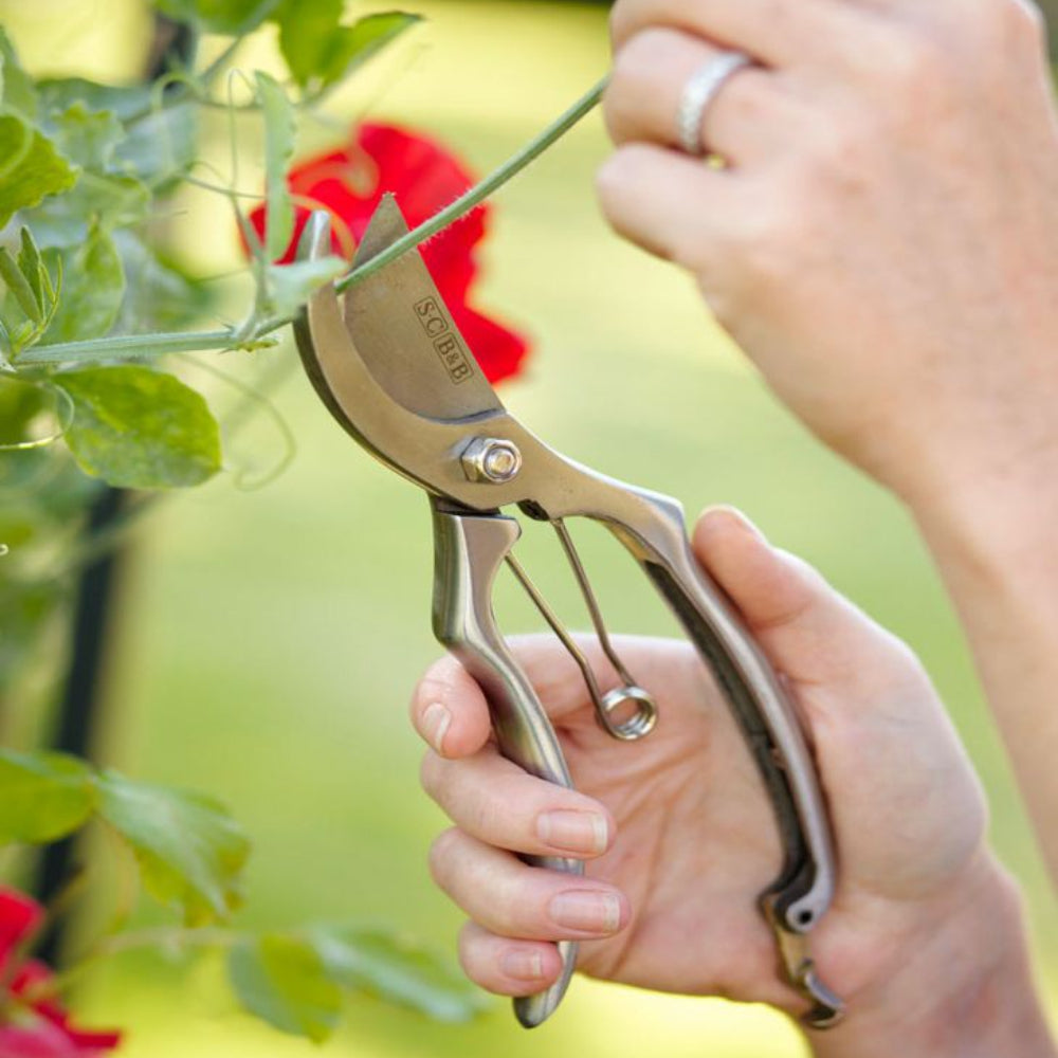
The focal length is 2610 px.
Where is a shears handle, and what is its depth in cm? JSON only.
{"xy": [499, 681], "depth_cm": 56.0}
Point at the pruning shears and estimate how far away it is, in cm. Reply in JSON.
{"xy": [498, 470], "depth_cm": 53.9}
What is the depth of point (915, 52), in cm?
45.7
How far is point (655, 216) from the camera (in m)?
0.46
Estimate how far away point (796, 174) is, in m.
0.46
